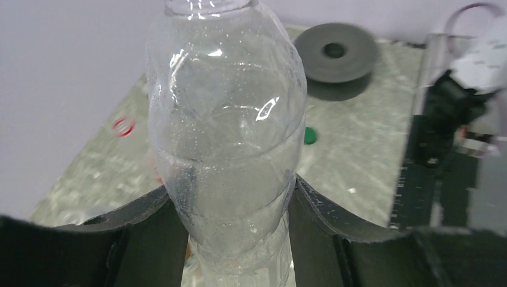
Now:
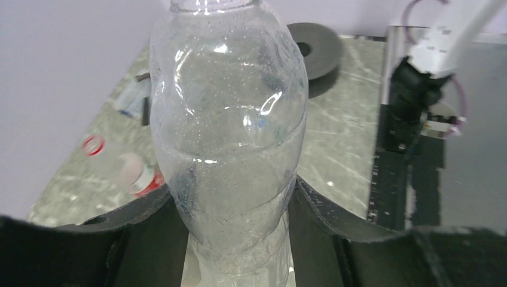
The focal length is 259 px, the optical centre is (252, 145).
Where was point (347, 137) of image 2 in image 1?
[374, 144]
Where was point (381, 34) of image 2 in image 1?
[421, 42]
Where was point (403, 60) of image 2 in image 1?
[446, 73]
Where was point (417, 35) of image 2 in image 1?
[462, 46]
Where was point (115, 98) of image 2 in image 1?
[144, 82]
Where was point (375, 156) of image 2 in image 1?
[403, 167]
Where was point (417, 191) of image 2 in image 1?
[444, 208]
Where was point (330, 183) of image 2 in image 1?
[352, 190]
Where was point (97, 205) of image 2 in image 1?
[118, 185]
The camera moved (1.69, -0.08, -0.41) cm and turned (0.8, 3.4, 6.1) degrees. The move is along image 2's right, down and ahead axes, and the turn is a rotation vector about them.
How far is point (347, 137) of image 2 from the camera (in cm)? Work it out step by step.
Match in image 1: (374, 144)
Lens distortion: small
With the camera's turn undone = (374, 144) rotated by (-0.8, -3.4, -6.1) degrees = (355, 136)
Disparity in x = 355 − 347 = 8 px, too small to triangulate
Depth ≈ 55.4 cm
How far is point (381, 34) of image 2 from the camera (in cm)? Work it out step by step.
Match in image 1: (421, 42)
Lens distortion: small
With the camera's turn undone = (421, 42) rotated by (-0.8, -3.4, -6.1) degrees = (388, 34)
Disparity in x = 388 − 381 = 7 px, too small to triangulate
Depth ≈ 72.4 cm
